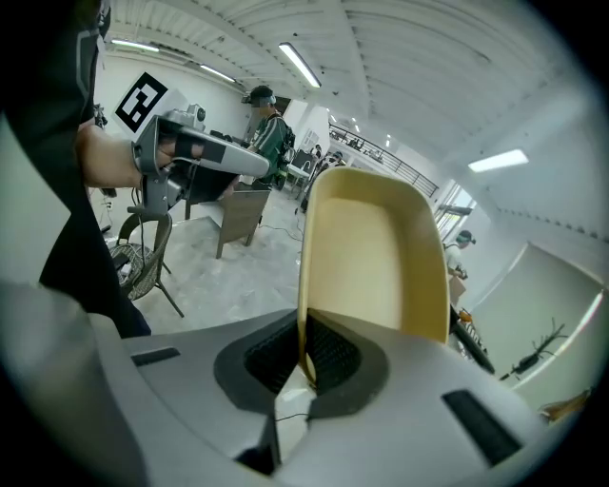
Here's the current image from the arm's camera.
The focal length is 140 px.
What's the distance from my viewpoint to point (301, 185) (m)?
3.945m

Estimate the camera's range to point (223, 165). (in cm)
12.3cm

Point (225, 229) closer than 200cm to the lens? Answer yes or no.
yes

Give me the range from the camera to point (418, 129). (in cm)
191.7cm

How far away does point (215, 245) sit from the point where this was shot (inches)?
54.7in

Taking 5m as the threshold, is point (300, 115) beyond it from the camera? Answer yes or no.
no

